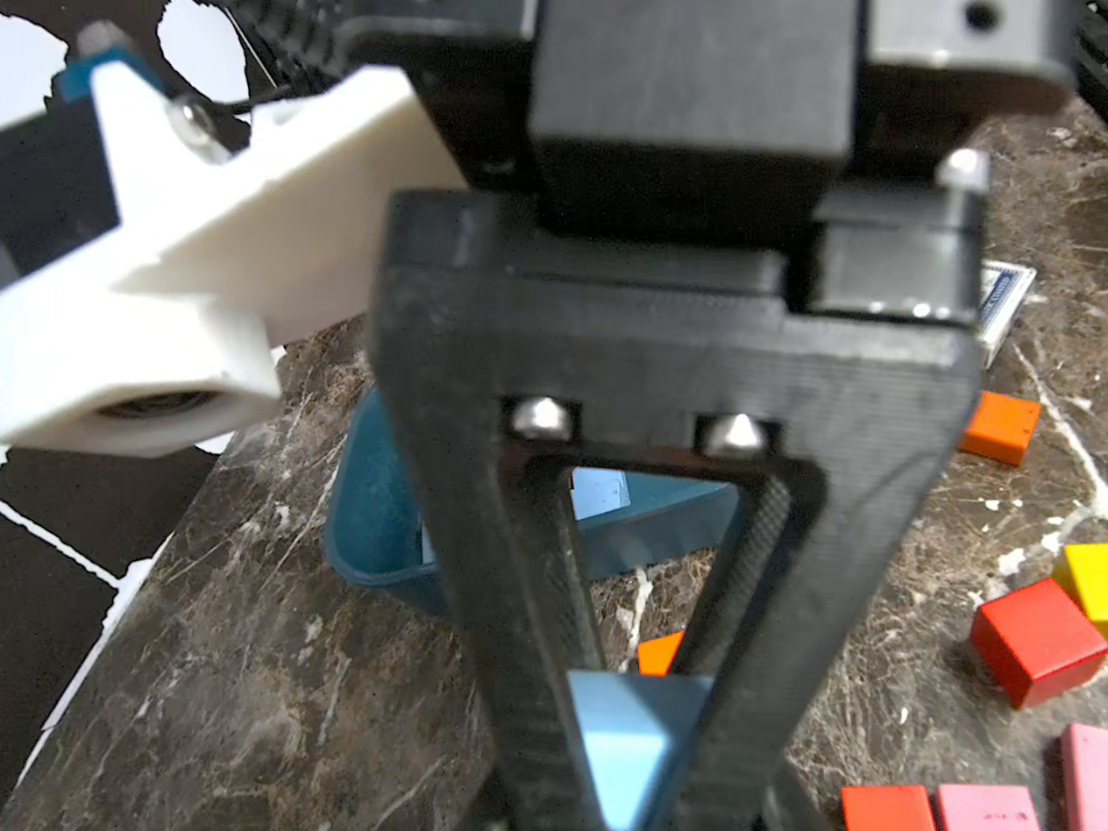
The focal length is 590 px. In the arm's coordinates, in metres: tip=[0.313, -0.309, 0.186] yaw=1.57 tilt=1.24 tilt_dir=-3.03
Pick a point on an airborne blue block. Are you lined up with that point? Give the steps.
Airborne blue block: at (627, 749)
Spot straight below the gripper: (630, 760)
Gap right in the image ≈ 0.008 m
Gap up in the image ≈ -0.006 m
Image right, in the arm's axes = (cos(yaw), sin(yaw)) = (cos(1.57), sin(1.57)) = (0.001, 1.000)
Image up, in the arm's axes = (-sin(yaw), cos(yaw)) = (-1.000, 0.001)
Move = gap right × image right + gap up × image up = 0.008 × (0.001, 1.000) + (-0.006) × (-1.000, 0.001) = (0.006, 0.008) m
Target = tip + move = (0.313, -0.309) + (0.006, 0.008) = (0.319, -0.301) m
Distance to move = √(0.006² + 0.008²) = 0.010 m
Lined up (within 0.02 m)? 0.010 < 0.02, so yes
